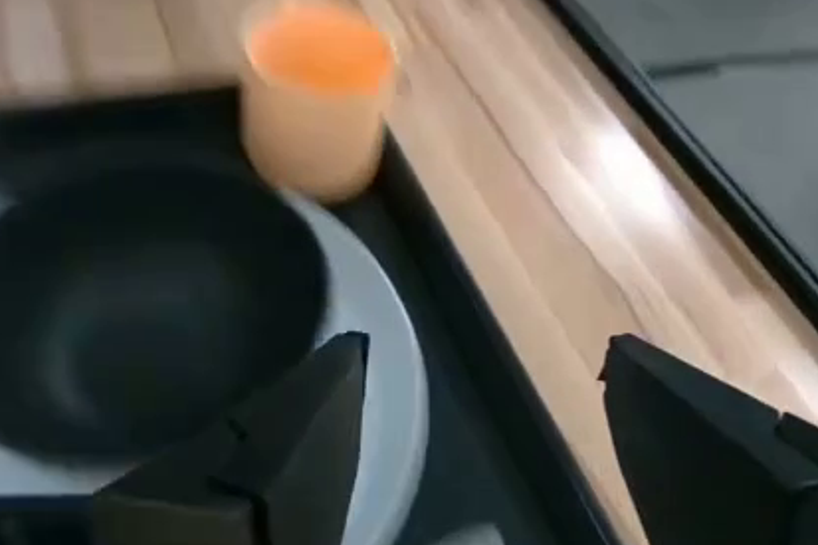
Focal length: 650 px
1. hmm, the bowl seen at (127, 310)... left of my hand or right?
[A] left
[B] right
A
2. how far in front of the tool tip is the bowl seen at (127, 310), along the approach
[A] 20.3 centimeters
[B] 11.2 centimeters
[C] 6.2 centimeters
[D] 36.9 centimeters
A
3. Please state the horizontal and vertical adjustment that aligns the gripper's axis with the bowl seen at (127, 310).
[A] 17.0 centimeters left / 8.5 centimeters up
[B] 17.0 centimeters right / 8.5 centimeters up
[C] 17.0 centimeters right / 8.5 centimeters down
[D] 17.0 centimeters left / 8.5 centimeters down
D
